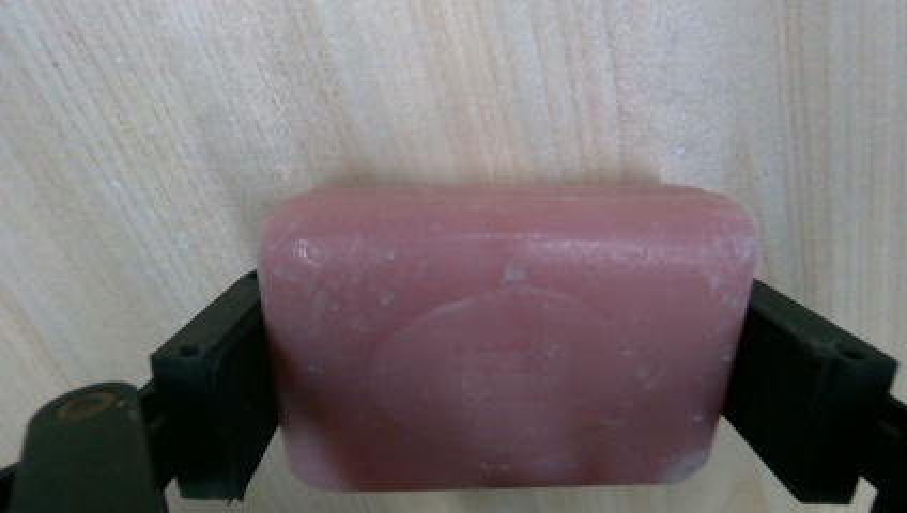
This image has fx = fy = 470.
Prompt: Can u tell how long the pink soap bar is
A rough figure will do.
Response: About 7cm

